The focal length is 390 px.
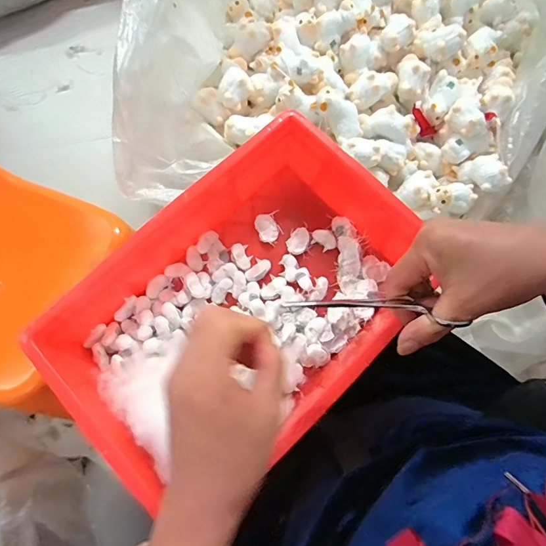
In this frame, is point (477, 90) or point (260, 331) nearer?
point (260, 331)

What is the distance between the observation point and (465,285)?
0.28 meters

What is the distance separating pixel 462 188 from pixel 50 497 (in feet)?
3.12

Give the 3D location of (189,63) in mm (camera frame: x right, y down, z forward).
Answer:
(-151, -381, 691)

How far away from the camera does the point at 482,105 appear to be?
2.961 feet

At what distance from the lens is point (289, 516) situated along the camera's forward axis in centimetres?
38.6

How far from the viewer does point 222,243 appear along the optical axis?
18.75 inches

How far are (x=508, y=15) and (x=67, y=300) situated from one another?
127.2cm

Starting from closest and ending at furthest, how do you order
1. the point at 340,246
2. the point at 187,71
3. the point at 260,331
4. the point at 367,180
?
the point at 260,331 → the point at 367,180 → the point at 340,246 → the point at 187,71

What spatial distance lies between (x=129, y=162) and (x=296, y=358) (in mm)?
461

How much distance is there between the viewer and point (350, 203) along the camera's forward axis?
460mm

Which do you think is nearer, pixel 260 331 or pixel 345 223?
pixel 260 331

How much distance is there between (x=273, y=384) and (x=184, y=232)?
0.26m

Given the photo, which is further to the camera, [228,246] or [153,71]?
[153,71]

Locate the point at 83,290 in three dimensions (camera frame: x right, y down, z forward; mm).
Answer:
(-199, 18, 407)

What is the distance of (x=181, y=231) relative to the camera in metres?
0.47

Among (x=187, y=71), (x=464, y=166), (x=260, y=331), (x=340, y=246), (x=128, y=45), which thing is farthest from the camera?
(x=464, y=166)

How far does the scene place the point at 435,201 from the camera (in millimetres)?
870

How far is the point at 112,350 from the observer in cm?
44.2

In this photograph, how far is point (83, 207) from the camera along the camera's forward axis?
662 mm

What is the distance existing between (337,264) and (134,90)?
45.4 cm

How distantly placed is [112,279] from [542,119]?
936 mm

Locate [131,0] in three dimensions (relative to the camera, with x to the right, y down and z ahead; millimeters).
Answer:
(-223, -429, 596)
